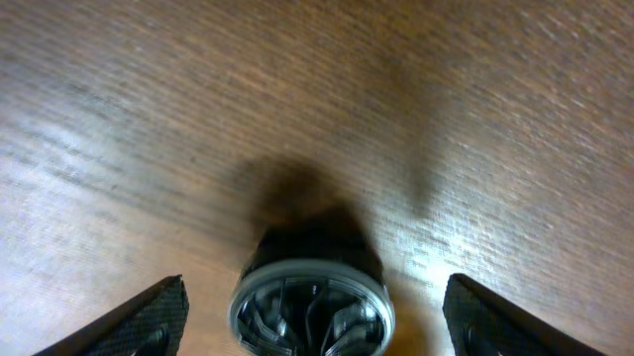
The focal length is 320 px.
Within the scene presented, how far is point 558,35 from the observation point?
79 mm

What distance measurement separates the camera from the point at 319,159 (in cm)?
9.8

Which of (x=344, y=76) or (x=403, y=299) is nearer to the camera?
(x=344, y=76)

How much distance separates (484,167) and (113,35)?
11.1 cm

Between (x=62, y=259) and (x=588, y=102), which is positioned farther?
(x=62, y=259)

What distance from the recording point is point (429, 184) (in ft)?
0.331

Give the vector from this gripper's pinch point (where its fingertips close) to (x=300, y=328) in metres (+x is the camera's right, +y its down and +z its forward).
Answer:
(-0.004, 0.012, 0.003)

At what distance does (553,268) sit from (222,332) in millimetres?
136

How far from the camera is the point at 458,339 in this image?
88 millimetres

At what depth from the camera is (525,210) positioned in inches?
4.10

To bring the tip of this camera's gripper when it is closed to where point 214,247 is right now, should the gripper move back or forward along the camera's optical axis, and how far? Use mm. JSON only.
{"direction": "forward", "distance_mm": 23}

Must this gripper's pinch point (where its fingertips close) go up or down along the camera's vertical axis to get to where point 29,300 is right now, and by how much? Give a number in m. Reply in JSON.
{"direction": "down", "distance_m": 0.019}

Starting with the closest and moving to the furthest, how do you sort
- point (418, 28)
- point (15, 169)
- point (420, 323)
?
point (418, 28) → point (15, 169) → point (420, 323)

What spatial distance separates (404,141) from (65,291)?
0.149 meters

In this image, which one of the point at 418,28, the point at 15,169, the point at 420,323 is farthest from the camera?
the point at 420,323

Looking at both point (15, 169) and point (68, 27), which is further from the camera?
point (15, 169)

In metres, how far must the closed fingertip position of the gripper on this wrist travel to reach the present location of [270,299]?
0.014

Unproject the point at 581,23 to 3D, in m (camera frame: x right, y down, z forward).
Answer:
(0.064, -0.038, 0.077)

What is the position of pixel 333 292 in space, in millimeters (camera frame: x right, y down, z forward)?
(4, 34, 96)

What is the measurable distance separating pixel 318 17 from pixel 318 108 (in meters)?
0.023

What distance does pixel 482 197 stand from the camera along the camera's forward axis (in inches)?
4.03

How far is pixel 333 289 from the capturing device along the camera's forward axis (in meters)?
0.096

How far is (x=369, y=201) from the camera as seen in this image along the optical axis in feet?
0.345

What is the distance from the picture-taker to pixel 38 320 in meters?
0.144

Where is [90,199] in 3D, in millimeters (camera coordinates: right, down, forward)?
(-78, 7, 109)

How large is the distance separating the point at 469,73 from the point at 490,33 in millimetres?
10

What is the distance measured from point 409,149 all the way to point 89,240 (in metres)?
0.119
